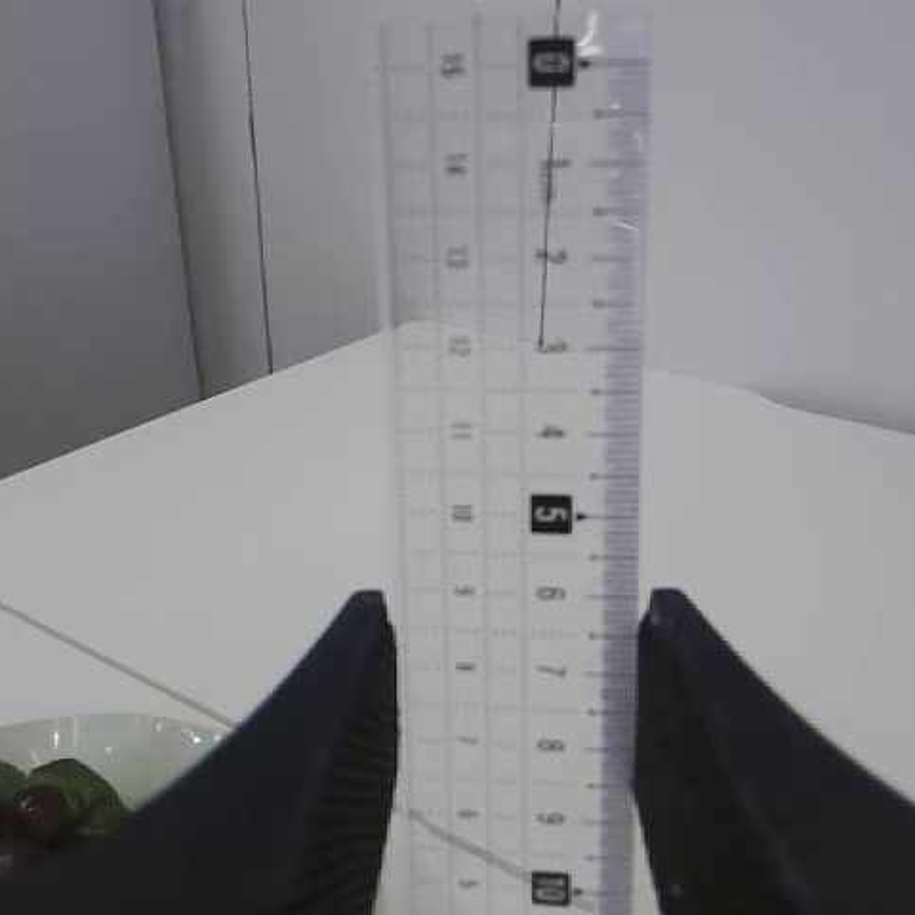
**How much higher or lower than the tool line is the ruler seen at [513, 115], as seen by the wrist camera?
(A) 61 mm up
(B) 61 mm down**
A

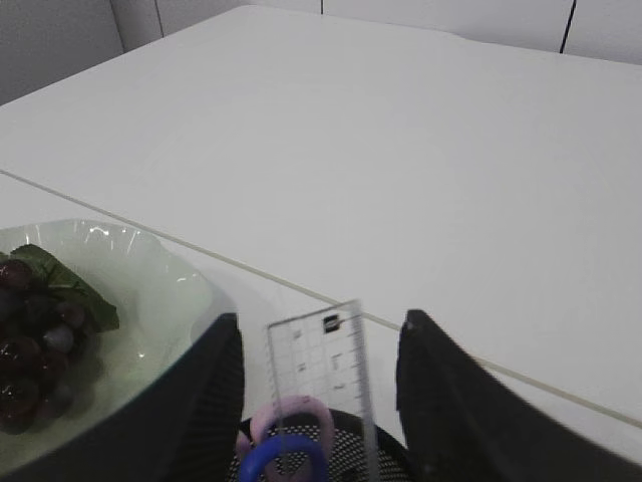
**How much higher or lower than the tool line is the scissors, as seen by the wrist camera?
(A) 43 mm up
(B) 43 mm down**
B

